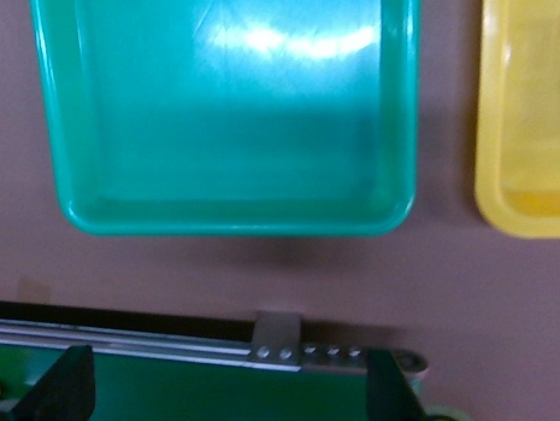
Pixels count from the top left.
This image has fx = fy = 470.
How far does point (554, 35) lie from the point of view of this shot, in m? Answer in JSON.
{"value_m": 0.299}
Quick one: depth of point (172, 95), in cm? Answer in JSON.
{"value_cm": 32.9}
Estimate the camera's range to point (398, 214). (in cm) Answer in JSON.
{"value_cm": 31.8}
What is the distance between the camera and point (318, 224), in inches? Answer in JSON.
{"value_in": 12.8}
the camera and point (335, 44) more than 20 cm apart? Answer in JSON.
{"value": true}
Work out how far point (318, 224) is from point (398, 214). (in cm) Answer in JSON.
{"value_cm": 5.4}
